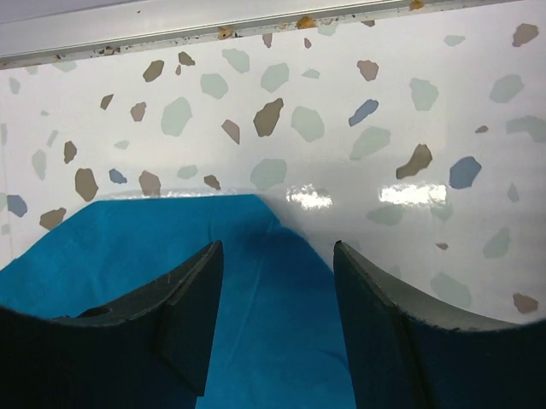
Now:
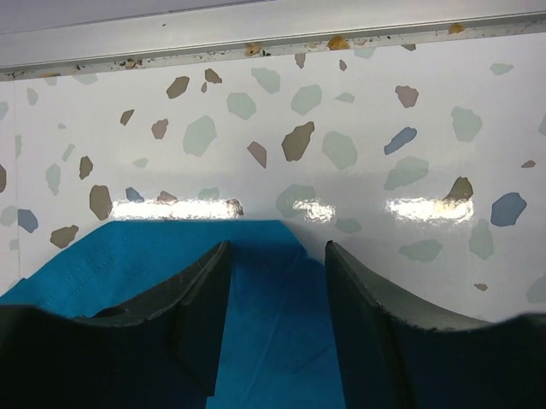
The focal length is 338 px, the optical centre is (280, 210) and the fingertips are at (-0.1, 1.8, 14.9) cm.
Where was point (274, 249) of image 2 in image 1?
[249, 219]
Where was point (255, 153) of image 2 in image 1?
[229, 130]
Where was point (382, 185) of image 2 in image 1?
[348, 155]
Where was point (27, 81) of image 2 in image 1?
[9, 71]
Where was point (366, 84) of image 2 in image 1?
[330, 60]
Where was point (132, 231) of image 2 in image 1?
[116, 209]
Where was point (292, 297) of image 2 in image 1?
[268, 264]
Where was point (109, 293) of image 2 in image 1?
[97, 266]
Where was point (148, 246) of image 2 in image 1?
[131, 221]
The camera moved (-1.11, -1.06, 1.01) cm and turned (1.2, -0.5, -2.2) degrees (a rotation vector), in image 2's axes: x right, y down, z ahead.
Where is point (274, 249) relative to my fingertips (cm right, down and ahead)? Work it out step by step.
Match in image 1: (249, 219)
Lens distortion: small
Corrected for the turn = (249, 219) rotated by (-1.2, 0.5, 2.2) degrees = (251, 225)
Parallax in y = 225 - 249 = -24 px
Pixels from centre = 225 - 210 = 15 px
Depth = (focal length * move down - pixels from centre * move ahead) / parallax = (338 * (-1.06) - 15 * 1.01) / (-24) = (-358.28 - 15.15) / (-24) = -373.43 / (-24) = 15.6 cm
Right of the camera = (x - centre x) * depth / focal length = (274 - 280) * 15.6 / 338 = -0.3 cm
Down from the camera = (y - centre y) * depth / focal length = (249 - 210) * 15.6 / 338 = 1.8 cm
Offset = (right, down, depth) - fingertips = (-0.3, 1.8, 15.6) - (-0.1, 1.8, 14.9) = (-0.2, 0.0, 0.7) cm
Between the fingers? yes
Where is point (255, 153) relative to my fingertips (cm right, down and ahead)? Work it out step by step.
Match in image 1: (229, 130)
Lens distortion: small
Corrected for the turn = (229, 130) rotated by (-1.2, 0.5, 2.2) degrees = (235, 136)
Parallax in x = 235 - 255 = -20 px
Pixels from centre = 235 - 280 = -45 px
Depth = (focal length * move right - pixels from centre * move ahead) / parallax = (338 * (-1.11) - (-45) * 1.01) / (-20) = (-375.18 - (-45.45)) / (-20) = -329.73 / (-20) = 16.5 cm
Right of the camera = (x - centre x) * depth / focal length = (255 - 280) * 16.5 / 338 = -1.2 cm
Down from the camera = (y - centre y) * depth / focal length = (153 - 210) * 16.5 / 338 = -2.8 cm
Offset = (right, down, depth) - fingertips = (-1.2, -2.8, 16.5) - (-0.1, 1.8, 14.9) = (-1.1, -4.6, 1.6) cm
Between the fingers? no
